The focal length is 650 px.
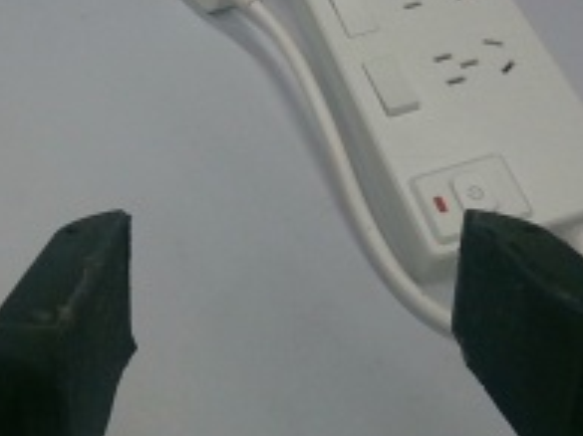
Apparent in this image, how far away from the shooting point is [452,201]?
0.813 feet

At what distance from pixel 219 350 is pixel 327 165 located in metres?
0.093

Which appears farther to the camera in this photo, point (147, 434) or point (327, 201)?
point (327, 201)

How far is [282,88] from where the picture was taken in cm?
30.4

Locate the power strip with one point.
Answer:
(437, 55)

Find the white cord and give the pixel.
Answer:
(333, 135)

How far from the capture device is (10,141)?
0.948ft

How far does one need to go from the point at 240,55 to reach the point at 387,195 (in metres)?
0.107

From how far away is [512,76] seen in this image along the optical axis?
0.276 m

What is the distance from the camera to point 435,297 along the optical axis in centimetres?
25.4

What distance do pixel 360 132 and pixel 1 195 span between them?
15.8cm

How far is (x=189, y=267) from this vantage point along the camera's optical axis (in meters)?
0.262

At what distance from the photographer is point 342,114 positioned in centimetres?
28.4

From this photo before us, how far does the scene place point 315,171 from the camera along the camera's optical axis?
0.932ft

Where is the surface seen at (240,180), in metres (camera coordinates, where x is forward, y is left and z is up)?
(0.281, 0.023, 0.016)

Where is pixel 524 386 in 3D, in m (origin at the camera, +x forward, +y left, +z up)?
(0.086, -0.030, -0.022)

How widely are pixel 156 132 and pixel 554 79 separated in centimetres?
17.0

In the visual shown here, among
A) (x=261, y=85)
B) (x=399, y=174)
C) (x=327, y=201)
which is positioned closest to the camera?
(x=399, y=174)

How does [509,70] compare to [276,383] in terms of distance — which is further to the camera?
[509,70]
